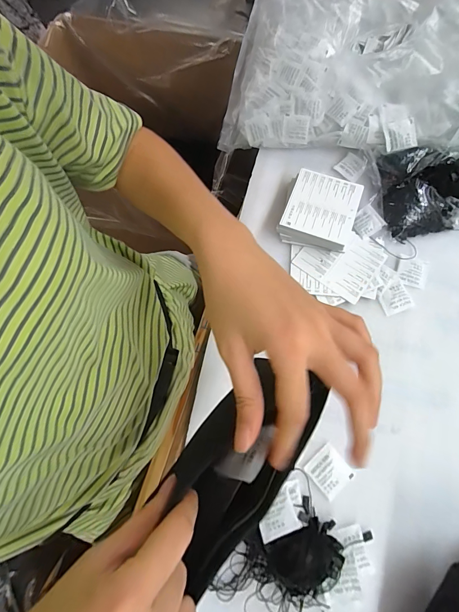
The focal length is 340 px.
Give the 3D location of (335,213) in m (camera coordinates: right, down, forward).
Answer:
(0.146, -0.132, 0.435)

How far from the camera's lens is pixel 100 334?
292mm

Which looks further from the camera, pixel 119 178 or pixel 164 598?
pixel 119 178

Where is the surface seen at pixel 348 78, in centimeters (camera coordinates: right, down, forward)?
(17.9, -34.6, 44.2)

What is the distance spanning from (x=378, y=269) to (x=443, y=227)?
12.0cm

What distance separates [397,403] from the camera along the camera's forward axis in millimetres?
407

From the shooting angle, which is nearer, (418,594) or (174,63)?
(418,594)

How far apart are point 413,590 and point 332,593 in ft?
0.270

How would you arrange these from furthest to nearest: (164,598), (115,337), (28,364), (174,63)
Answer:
(174,63) → (115,337) → (28,364) → (164,598)

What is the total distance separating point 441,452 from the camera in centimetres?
39.4

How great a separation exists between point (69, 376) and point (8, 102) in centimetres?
18.8

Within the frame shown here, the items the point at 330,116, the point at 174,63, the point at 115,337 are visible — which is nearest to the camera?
the point at 115,337

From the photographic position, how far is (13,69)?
192 mm

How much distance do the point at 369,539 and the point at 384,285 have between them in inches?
11.01

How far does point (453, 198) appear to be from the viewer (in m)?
0.433

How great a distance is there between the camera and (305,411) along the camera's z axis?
0.687 feet

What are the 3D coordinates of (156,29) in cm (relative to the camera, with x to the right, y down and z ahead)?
(-18.7, -72.3, 76.8)

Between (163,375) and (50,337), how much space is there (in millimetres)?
157

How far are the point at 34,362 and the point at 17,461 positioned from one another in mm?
63

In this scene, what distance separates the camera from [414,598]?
1.229 feet

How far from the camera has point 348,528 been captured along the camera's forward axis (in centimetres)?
38.8

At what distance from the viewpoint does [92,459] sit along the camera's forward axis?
321 millimetres

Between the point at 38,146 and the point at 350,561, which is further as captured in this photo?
the point at 350,561
